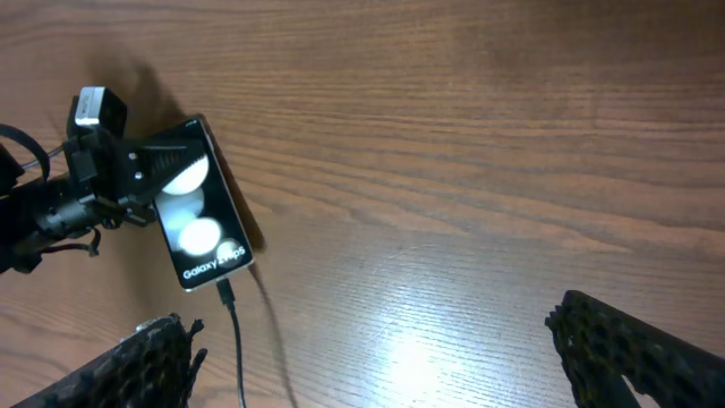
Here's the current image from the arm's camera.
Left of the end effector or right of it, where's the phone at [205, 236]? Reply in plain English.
To bring the tool in line with the phone at [205, 236], nudge it left.
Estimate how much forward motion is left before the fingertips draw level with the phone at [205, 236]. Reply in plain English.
Counting only the direction the gripper points, the phone at [205, 236] is ahead of the jaw tips by 22.7 cm.
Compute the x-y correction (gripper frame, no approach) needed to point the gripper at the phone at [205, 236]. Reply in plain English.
To line the gripper up with the phone at [205, 236] in its own frame, it should move 14.5 cm to the left and 10.1 cm down.
